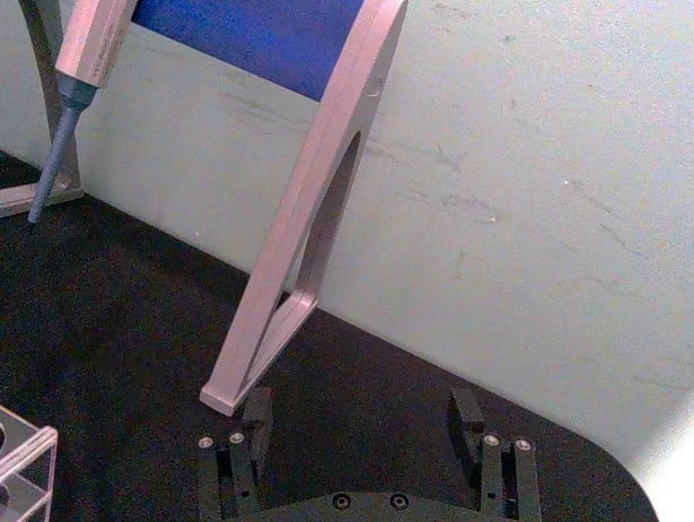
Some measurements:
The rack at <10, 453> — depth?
15.6 cm.
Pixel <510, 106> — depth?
35.0 cm.
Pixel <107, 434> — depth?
25.5 cm.
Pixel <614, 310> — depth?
38.4 cm.
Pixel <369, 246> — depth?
42.0 cm.
